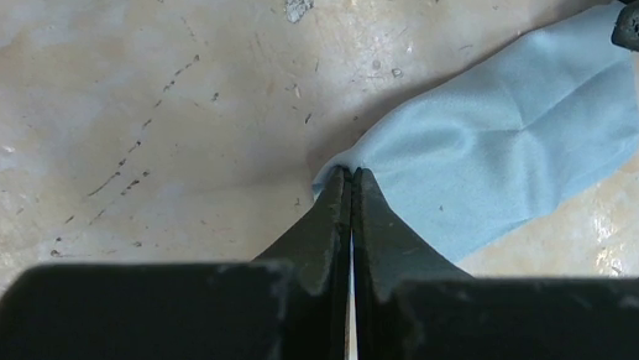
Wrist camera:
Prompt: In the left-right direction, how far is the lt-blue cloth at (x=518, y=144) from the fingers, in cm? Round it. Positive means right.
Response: 6

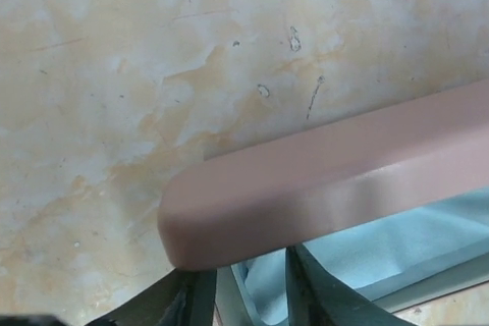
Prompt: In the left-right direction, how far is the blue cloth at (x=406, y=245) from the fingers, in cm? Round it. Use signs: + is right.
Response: 7

